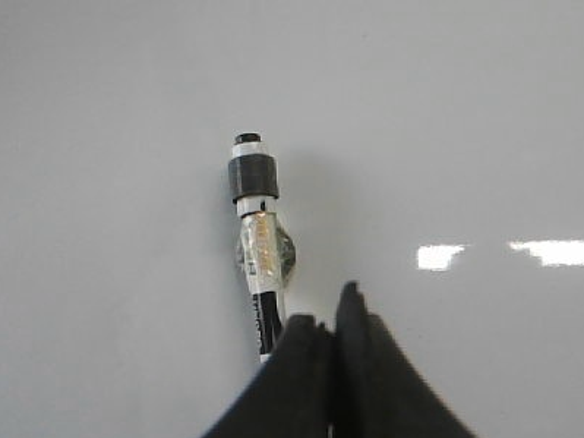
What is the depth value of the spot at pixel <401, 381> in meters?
Approx. 0.099 m.
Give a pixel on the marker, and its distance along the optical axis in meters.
<255, 235>, 0.361 m
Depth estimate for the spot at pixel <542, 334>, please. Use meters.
Approx. 0.352 m.
